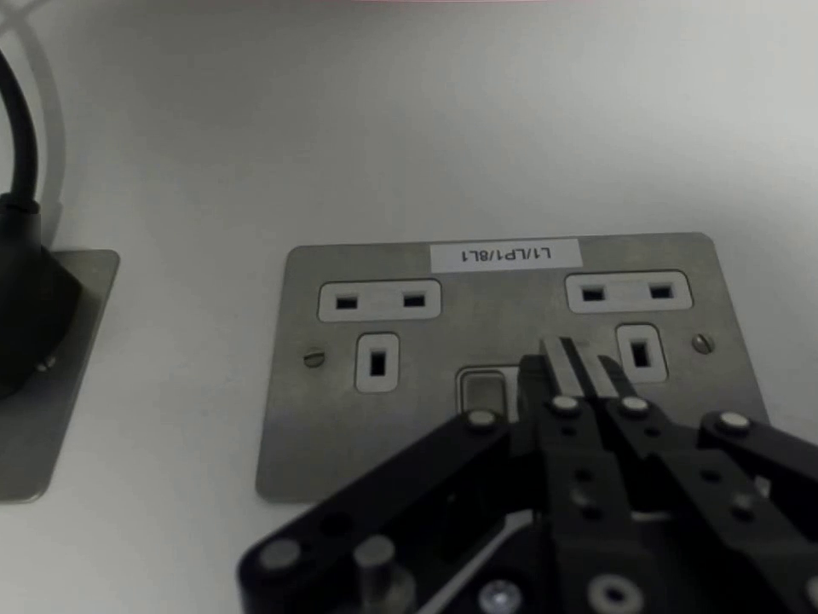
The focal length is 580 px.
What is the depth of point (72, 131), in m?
0.24
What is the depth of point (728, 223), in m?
0.21
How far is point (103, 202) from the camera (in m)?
0.22
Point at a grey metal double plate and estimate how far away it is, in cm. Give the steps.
Position in the image: (336, 429)
Opposite edges: (271, 380), (728, 298)
Size in the image = sqrt((728 - 271)^2 + (380 - 298)^2) = 464 px
Real size ≈ 14.9 cm
Distance = focal length * real size / size in the image = 580 * 14.9 / 464 = 18.6 cm
